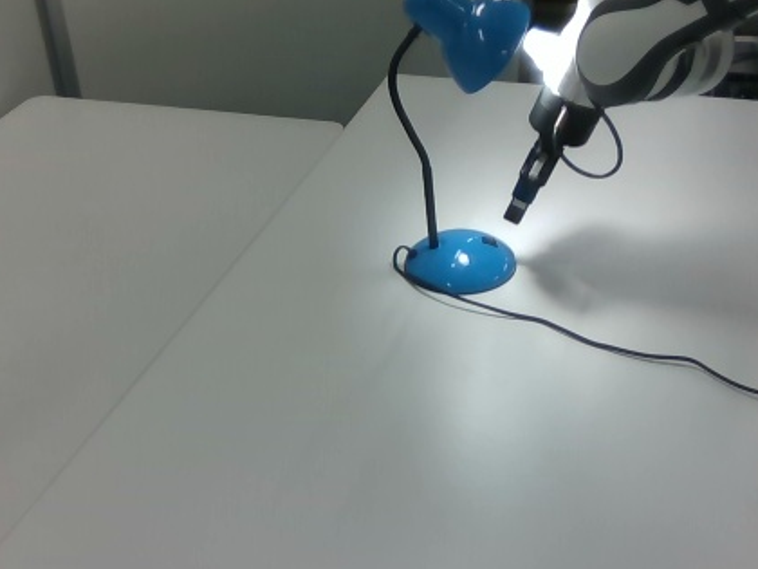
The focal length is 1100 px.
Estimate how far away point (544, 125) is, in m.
1.248
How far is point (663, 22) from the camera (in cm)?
101.9
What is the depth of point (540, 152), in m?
1.264
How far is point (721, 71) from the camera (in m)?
1.121
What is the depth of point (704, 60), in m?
1.092
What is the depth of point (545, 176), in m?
1.298
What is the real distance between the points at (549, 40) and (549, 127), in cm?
9.5
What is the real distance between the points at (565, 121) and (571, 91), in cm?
3.9
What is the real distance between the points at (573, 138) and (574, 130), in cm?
1.0
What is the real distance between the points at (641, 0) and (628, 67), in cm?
6.1
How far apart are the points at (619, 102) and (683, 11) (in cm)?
10.7
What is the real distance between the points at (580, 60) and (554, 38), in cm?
15.7
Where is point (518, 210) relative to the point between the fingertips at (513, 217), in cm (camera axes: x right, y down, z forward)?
0.3, -0.5, -2.3
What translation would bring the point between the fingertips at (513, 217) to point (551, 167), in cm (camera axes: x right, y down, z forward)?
3.2, -4.9, -7.4
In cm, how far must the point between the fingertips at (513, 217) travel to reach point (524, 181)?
9.8
